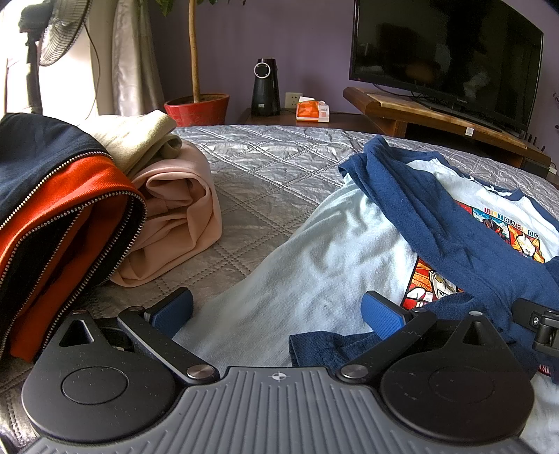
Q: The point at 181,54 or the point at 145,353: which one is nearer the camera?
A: the point at 145,353
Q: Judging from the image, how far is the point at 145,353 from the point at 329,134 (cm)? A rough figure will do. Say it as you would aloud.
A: thirty-eight centimetres
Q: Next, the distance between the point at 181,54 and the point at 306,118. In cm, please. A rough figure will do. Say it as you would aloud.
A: seventy-four centimetres
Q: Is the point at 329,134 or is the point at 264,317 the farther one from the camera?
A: the point at 329,134
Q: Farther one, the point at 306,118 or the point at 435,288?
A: the point at 306,118
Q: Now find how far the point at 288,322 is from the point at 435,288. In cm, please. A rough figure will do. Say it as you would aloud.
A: ten centimetres
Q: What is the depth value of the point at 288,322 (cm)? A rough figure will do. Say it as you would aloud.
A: twelve centimetres
